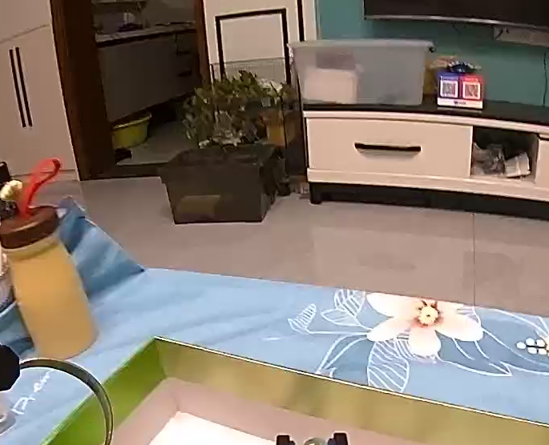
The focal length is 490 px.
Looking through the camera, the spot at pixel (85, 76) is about 2.59 m away.
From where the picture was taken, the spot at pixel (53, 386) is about 0.40 m away.
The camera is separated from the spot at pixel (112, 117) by 3.07 m.
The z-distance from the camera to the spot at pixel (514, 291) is 1.27 m.
